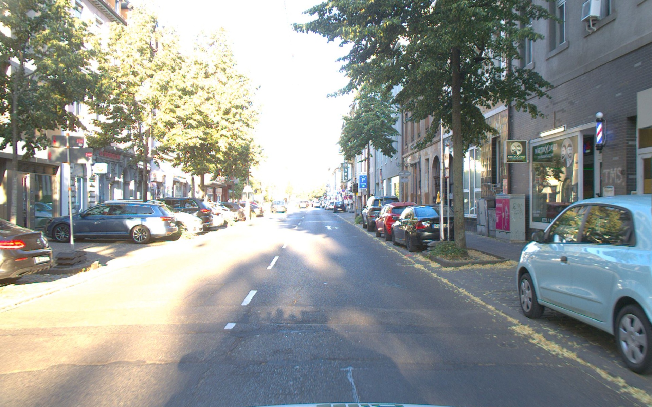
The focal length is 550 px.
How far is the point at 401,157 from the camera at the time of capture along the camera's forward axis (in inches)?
1686

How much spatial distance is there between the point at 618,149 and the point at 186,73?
16248 mm

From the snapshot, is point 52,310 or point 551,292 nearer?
point 551,292

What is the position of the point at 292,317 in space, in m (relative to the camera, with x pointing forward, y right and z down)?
(7.26, -0.52, 1.48)

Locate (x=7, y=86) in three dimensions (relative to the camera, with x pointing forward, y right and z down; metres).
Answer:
(13.71, -8.09, -2.70)

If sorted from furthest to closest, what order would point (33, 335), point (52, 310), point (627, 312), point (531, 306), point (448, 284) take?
point (448, 284) > point (52, 310) > point (531, 306) > point (33, 335) > point (627, 312)

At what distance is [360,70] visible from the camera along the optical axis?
12886 millimetres

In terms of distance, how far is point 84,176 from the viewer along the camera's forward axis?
97.3 feet

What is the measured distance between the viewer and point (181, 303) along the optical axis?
27.4ft

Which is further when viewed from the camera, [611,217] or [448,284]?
[448,284]

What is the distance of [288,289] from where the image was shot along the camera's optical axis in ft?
31.9

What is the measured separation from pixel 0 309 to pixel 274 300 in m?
4.21

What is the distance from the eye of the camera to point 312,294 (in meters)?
9.10

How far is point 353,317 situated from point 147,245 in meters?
14.2

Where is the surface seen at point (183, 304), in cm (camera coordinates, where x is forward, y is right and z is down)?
(834, -226, 151)

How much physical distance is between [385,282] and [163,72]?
1617cm

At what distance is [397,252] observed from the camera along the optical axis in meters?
17.2

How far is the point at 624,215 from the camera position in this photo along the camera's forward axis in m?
5.57

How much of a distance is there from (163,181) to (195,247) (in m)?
25.5

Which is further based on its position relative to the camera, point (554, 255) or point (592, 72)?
point (592, 72)

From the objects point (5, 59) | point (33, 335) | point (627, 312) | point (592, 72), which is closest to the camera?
point (627, 312)

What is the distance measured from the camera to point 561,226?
6.72 meters

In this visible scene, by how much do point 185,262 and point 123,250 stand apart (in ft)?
14.4
